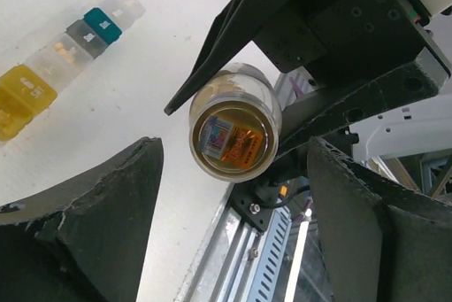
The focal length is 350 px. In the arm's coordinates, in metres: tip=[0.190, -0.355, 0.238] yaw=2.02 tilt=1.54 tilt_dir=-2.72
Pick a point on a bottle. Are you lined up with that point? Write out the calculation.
Bottle: at (235, 112)
Spot straight below the gripper: (221, 150)
Offset right in the image ≈ -0.004 m
Offset up in the image ≈ 0.013 m
Image right, in the arm's axes = (cos(yaw), sin(yaw)) = (cos(2.02), sin(2.02)) = (-0.434, 0.901)
Image up, in the arm's axes = (-sin(yaw), cos(yaw)) = (-0.901, -0.434)
Move = offset right · image right + offset up · image up = -0.004 · (-0.434, 0.901) + 0.013 · (-0.901, -0.434) = (-0.010, -0.009) m
New position = tip + move = (0.190, -0.355) + (-0.010, -0.009) = (0.180, -0.364) m
Length of the move = √((-0.010)² + (-0.009)²) = 0.013 m
Lined up (within 0.02 m)? 0.013 < 0.02, so yes
